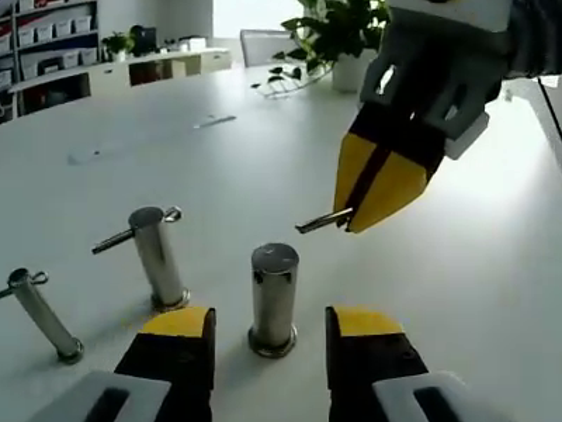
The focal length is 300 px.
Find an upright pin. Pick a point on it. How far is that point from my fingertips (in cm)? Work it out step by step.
Where the fingertips would meet: at (271, 317), depth ~ 11.6 cm
Upright pin: at (271, 297), depth ~ 11.8 cm
Ahead = object depth - fingertip depth = 11.8 - 11.6 = 0.2 cm
Right of the fingertips ~ 0.0 cm
Down from the fingertips ~ -0.9 cm
Straight-line distance = sqrt(ahead**2 + right**2 + down**2) = sqrt(0.2**2 + 0.0**2 + (-0.9)**2) = 0.9 cm
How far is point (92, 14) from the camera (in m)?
3.846
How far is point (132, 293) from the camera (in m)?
0.174
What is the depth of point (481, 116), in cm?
12.0
